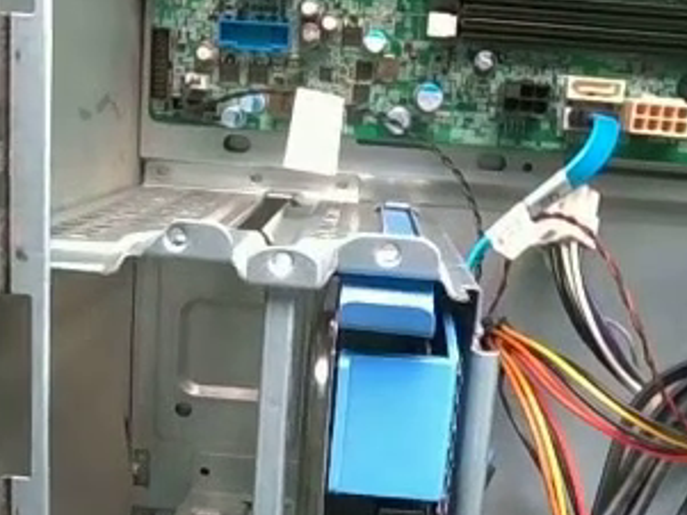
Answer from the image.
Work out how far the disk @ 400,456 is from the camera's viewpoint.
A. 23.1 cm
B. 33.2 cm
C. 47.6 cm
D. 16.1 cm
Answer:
D. 16.1 cm
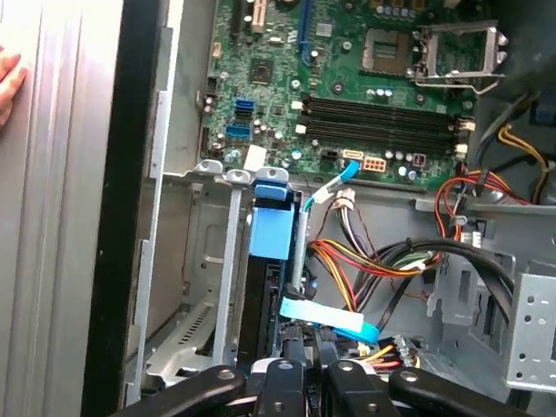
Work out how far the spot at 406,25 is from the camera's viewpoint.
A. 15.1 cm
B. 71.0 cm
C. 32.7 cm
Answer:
C. 32.7 cm
